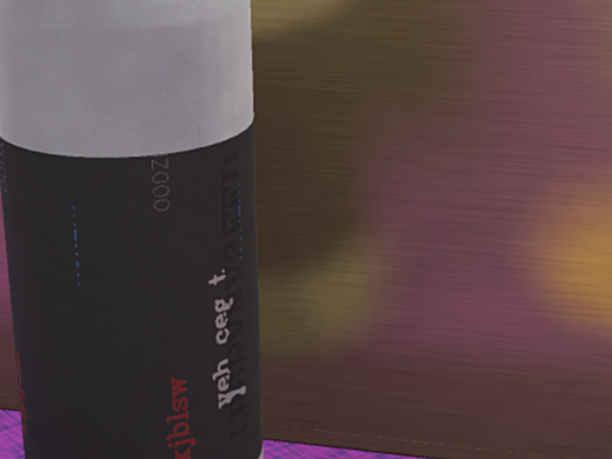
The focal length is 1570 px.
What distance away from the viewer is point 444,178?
0.522 metres

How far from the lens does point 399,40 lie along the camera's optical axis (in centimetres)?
50.2

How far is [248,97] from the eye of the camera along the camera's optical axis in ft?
1.518

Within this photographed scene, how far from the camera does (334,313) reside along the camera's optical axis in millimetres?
560

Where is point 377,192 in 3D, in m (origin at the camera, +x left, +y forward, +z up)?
(-0.024, 0.531, 0.013)

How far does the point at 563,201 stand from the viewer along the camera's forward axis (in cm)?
51.4

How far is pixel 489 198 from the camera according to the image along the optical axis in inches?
20.50

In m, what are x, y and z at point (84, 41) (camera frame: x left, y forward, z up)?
(0.060, 0.426, 0.050)

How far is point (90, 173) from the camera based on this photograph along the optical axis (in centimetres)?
43.9

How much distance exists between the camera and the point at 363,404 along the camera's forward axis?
57.6 centimetres

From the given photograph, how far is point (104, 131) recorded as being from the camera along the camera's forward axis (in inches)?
17.11

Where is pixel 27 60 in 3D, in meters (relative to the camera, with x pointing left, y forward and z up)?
(0.076, 0.435, 0.046)
